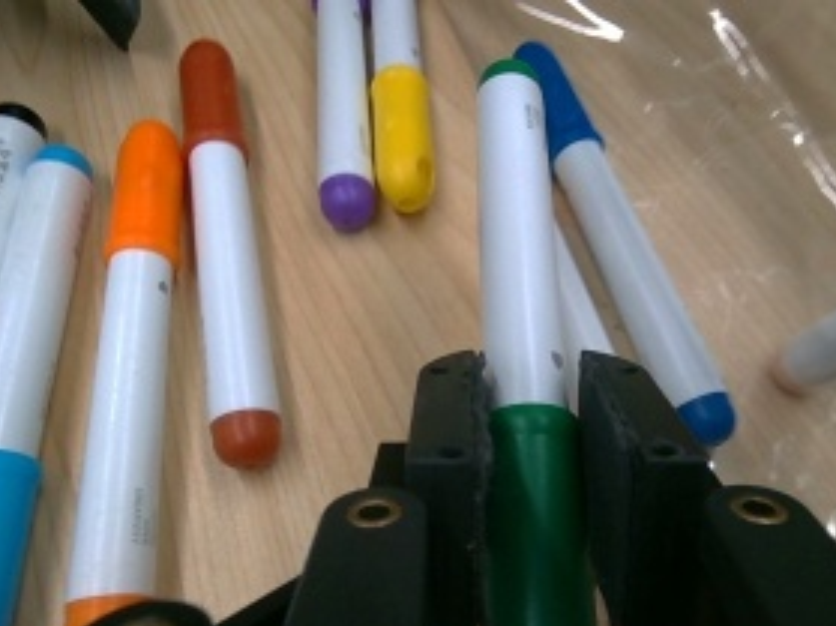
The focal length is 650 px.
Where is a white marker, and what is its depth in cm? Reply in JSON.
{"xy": [346, 184], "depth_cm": 17.0}
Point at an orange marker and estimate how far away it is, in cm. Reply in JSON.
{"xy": [235, 351], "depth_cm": 14.5}
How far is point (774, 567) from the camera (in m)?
0.061
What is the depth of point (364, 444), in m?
0.151
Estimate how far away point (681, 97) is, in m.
0.216
